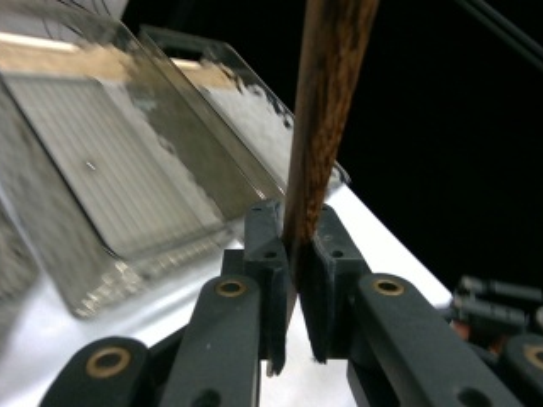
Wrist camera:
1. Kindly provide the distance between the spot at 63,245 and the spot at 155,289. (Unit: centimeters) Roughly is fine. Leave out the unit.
8
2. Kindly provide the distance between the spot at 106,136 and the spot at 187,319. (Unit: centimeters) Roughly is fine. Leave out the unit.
20
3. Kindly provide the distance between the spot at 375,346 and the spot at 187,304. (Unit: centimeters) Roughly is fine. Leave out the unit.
25
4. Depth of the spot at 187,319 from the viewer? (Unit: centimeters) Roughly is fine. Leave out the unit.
28
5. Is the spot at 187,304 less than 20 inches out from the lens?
Yes
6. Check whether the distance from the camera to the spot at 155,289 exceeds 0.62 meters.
No
